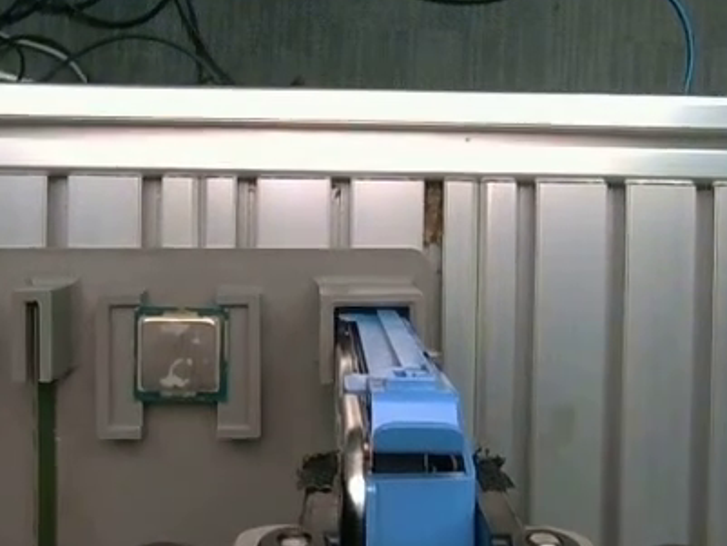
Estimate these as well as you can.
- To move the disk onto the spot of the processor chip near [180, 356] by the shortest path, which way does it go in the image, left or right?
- Left
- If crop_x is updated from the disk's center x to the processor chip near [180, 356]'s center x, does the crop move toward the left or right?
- Left
